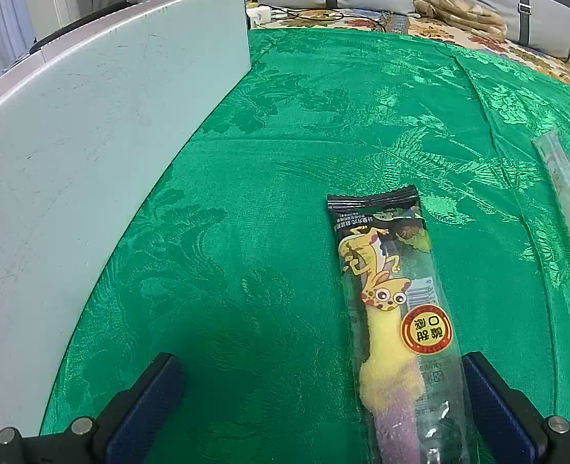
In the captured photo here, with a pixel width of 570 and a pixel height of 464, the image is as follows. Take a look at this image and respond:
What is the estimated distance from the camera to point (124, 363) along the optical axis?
111 millimetres

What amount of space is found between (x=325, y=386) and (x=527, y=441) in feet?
0.23

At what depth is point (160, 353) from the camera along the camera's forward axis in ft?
0.34

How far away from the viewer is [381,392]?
3.58 inches

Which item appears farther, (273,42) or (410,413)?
(273,42)

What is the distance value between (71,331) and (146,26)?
0.16 m

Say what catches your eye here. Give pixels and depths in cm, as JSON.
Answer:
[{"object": "pale board", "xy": [54, 156], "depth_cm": 11.1}, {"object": "long gummy candy packet", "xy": [405, 359], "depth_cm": 9.6}]

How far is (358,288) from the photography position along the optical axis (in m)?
0.12

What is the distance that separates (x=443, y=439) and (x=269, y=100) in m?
0.25

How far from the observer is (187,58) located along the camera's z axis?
0.626 ft

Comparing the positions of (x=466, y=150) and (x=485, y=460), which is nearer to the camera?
(x=485, y=460)

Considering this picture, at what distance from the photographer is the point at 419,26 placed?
29.73 inches

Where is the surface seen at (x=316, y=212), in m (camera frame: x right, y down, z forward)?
(0.015, -0.010, 0.158)

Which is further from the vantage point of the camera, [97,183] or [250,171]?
[250,171]

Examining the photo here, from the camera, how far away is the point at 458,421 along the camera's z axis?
7.8 cm

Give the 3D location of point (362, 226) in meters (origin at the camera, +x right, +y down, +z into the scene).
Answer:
(0.035, -0.003, 0.143)

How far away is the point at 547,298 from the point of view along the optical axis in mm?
111

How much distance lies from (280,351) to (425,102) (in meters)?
0.23
